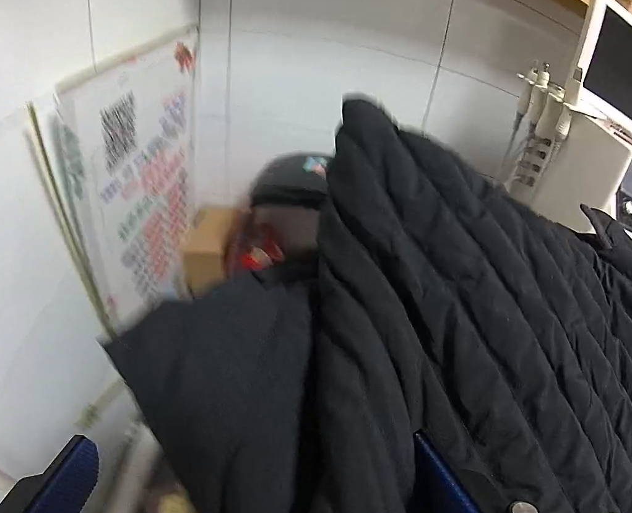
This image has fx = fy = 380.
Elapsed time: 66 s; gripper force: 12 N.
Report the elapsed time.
The elapsed time is 66 s.
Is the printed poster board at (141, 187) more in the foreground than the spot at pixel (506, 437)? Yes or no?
No.
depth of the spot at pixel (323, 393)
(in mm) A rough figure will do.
92
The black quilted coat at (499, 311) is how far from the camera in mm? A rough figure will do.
118
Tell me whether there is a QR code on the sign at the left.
Yes, there is.
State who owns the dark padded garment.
I can't tell from the photo who owns it.
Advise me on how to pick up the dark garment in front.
Pinch a fold of fabric firmly and lift slowly.
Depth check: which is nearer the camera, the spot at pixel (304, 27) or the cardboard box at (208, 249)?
spot at pixel (304, 27)
